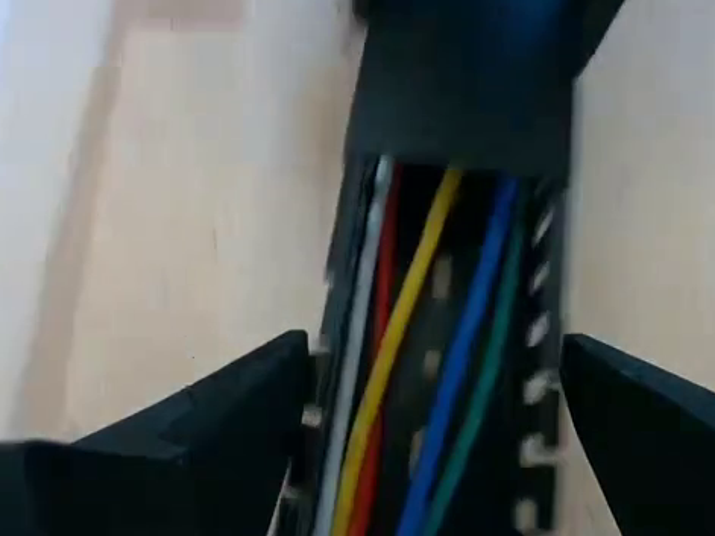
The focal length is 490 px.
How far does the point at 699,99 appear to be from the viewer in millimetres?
158

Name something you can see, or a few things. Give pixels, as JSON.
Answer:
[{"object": "cables", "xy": [390, 343]}]

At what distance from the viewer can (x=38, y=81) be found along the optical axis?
17.8 centimetres

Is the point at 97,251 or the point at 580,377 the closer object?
the point at 580,377

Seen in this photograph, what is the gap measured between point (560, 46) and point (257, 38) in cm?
10.7

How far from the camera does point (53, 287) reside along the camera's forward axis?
15.0 centimetres

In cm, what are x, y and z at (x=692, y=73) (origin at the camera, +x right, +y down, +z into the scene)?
(11.7, -6.8, 16.2)

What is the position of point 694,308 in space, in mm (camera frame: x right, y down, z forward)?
(98, 12, 134)

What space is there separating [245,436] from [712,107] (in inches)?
7.06

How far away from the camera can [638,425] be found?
7.4 cm

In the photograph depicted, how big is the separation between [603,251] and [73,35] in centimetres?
19.7

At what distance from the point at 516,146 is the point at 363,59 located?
0.045 metres

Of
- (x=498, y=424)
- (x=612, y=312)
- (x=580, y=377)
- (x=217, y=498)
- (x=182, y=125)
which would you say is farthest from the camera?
(x=182, y=125)

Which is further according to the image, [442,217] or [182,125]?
[182,125]

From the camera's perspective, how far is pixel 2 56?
182mm

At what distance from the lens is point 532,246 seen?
0.120 metres

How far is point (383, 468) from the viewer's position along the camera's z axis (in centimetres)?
11.5

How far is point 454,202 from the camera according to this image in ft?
0.418
